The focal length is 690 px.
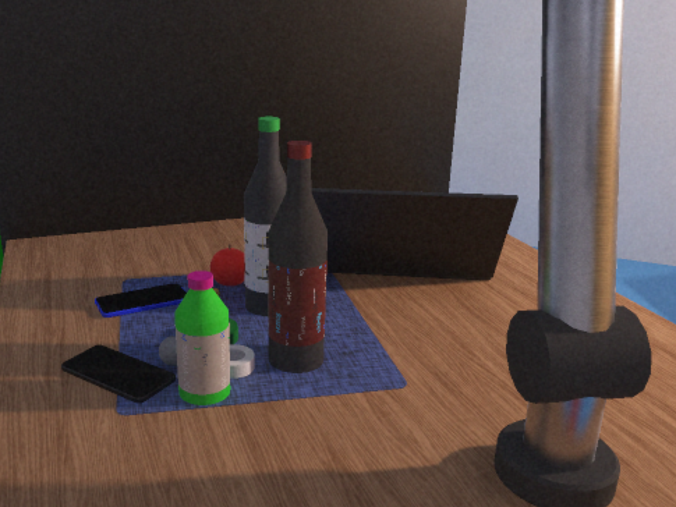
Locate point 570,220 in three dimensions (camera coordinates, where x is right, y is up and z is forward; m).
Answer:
(0.209, 0.030, 0.655)

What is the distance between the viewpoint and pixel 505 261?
4.367ft

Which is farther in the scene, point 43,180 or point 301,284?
point 43,180

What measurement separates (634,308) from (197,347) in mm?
726

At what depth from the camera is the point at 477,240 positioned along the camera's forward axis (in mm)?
1152

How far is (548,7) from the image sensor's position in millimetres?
651

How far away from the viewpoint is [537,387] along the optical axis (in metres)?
0.674

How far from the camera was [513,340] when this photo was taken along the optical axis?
71.7cm

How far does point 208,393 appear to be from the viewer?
83.0 centimetres

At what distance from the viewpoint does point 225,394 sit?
2.785 feet

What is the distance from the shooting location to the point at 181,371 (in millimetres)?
828

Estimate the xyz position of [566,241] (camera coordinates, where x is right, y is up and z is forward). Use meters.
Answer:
(0.207, 0.011, 0.659)

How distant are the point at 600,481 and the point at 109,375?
576mm

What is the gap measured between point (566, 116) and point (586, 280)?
0.492 ft

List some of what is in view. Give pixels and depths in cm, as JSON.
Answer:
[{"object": "laptop", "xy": [414, 231], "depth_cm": 114.2}, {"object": "bottle", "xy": [297, 270], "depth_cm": 86.3}, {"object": "phone", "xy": [140, 300], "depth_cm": 108.3}]

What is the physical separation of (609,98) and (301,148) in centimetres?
34.1
